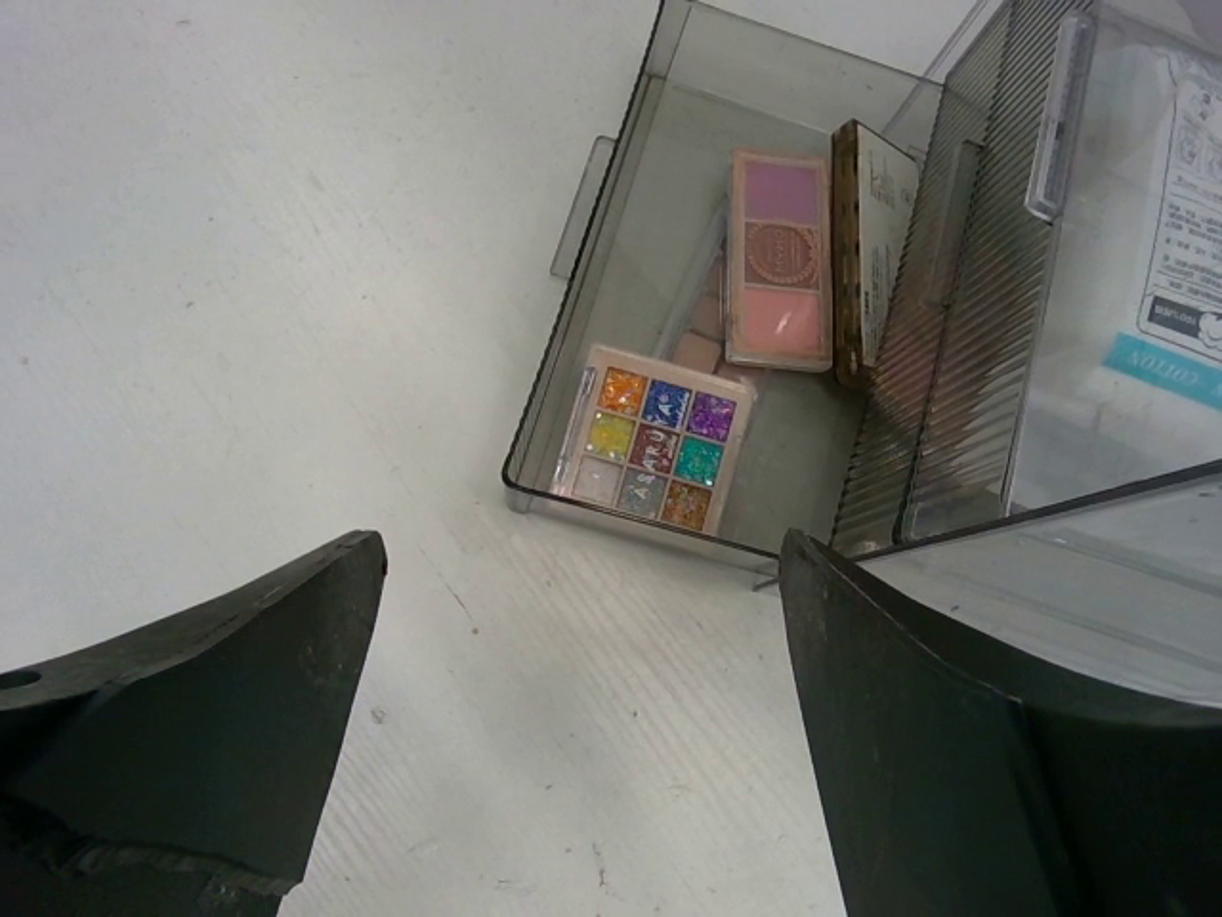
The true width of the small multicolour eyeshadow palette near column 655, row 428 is 0.070m.
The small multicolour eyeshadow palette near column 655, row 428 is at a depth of 0.308m.
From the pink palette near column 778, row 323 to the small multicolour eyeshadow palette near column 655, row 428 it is 0.073m.
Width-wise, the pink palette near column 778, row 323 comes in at 0.045m.
